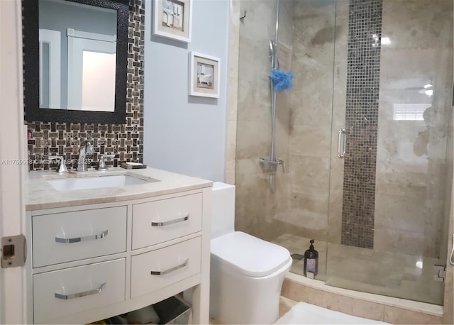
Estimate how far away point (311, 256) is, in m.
2.45
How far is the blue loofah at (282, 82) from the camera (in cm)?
297.7
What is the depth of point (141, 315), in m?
1.68
